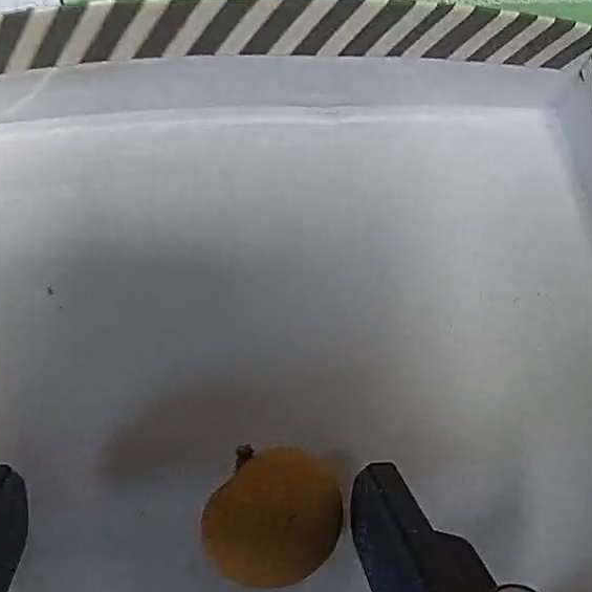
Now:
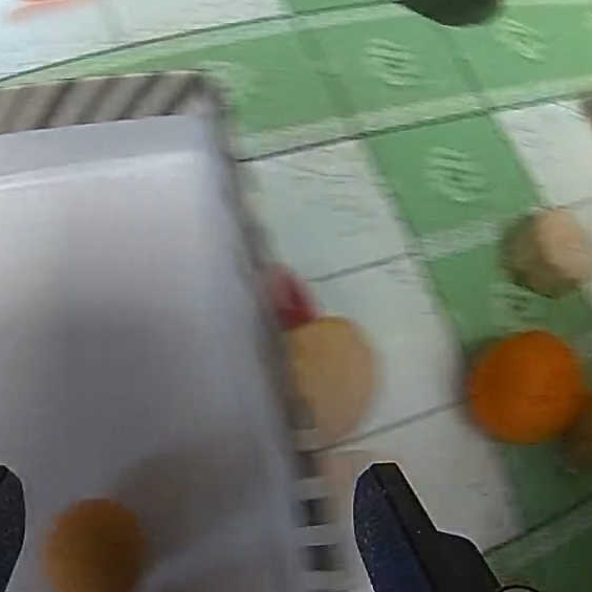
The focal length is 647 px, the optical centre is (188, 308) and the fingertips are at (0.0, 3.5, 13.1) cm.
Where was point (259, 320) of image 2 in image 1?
out of view
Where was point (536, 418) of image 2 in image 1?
out of view
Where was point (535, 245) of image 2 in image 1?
out of view
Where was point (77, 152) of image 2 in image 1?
[430, 92]
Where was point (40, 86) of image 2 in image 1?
[408, 6]
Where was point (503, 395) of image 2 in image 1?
out of view
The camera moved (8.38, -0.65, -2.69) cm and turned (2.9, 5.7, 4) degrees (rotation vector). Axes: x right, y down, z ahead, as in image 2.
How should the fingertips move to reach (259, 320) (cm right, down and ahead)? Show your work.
Same point in image 1: out of view, so can't triangulate
Estimated depth ≈ 16.6 cm
Right of the camera = (x − centre x) × depth ÷ focal length = (259 − 188) × 16.6 ÷ 647 = 1.8 cm
Down from the camera = (y − centre y) × depth ÷ focal length = (320 − 308) × 16.6 ÷ 647 = 0.3 cm
Offset = (right, down, depth) − fingertips = (1.8, 0.3, 16.6) − (0.0, 3.5, 13.1) = (1.8, -3.2, 3.5) cm
Is that point where the fingertips would close? no
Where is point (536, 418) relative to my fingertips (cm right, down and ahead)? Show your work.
Same point in image 1: out of view, so can't triangulate
Estimated depth ≈ 15.4 cm
Right of the camera ≈ 9.4 cm
Down from the camera ≈ 3.0 cm
Offset = (right, down, depth) − fingertips = (9.4, 3.0, 15.4) − (0.0, 3.5, 13.1) = (9.4, -0.5, 2.3) cm
Is that point where the fingertips would close? no
